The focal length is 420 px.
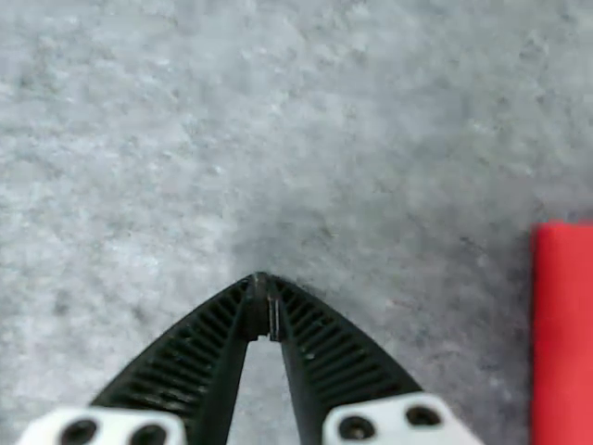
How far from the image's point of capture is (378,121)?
11.2 centimetres

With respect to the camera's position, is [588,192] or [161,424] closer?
[161,424]

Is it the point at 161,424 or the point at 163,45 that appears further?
the point at 163,45

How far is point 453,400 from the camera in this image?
0.439ft

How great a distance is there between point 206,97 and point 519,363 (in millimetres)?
122

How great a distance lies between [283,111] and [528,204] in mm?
73

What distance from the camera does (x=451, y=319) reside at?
12.7 cm

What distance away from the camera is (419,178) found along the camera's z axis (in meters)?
0.12

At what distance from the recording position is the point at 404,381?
8.5 cm

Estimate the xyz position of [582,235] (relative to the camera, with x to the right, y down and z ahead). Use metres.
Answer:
(0.077, 0.005, 0.110)

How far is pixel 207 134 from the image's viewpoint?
0.11 metres

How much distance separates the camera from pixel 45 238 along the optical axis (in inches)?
4.58

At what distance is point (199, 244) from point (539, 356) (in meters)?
0.10

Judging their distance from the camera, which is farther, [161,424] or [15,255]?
[15,255]

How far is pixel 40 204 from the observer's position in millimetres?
114

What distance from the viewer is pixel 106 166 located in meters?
0.11

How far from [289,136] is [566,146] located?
0.08 meters

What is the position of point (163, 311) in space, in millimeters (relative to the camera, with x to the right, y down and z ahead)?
(-36, 27, 123)

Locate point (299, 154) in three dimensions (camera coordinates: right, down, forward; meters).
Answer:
(0.004, -0.017, 0.113)

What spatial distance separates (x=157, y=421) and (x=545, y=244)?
0.352ft

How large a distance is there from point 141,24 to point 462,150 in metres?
0.09
